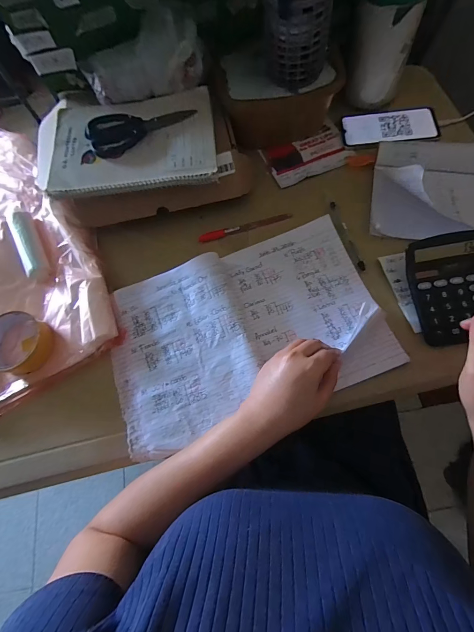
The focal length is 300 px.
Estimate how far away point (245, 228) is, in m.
0.483
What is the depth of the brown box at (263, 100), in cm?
51.0
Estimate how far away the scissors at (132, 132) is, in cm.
47.1
